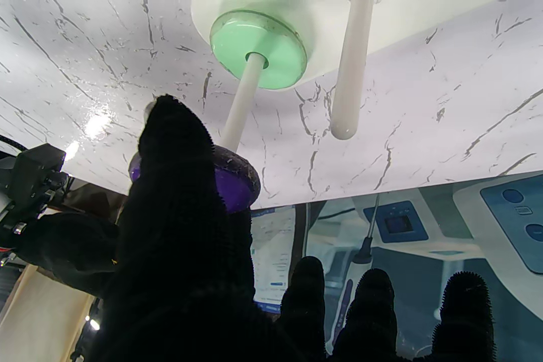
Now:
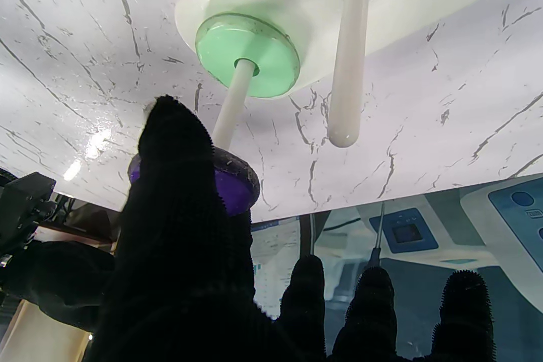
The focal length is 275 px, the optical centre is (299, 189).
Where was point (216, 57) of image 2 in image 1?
[228, 49]
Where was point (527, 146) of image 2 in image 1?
[516, 146]
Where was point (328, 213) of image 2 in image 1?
[324, 203]
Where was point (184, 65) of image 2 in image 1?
[196, 54]
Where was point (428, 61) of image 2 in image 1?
[426, 62]
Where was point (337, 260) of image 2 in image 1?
[329, 248]
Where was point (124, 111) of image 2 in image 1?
[133, 95]
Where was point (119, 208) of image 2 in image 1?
[120, 191]
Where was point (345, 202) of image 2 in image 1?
[343, 192]
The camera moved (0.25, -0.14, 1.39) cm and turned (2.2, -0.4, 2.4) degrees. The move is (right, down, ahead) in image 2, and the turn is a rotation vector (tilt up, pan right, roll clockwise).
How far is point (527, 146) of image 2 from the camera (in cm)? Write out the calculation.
In image 1: (516, 146)
Lens distortion: small
With the camera's turn undone = (516, 146) rotated by (-2.2, 0.4, -2.4) degrees = (516, 147)
Disparity in x = 516 - 527 = -11 px
Pixels from centre = 516 - 299 = 217 px
Depth = (focal length * move right - pixels from centre * move ahead) / disparity = (275 * 0.25 - 217 * 1.39) / (-11) = (68.75 - 301.63) / (-11) = -232.88 / (-11) = 21.2 cm
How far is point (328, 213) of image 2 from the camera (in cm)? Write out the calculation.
In image 1: (324, 203)
Lens distortion: small
With the camera's turn undone = (324, 203) rotated by (-2.2, 0.4, -2.4) degrees = (327, 213)
Disparity in x = 327 - 328 = -1 px, too small to triangulate
Estimated depth ≈ 69.5 cm
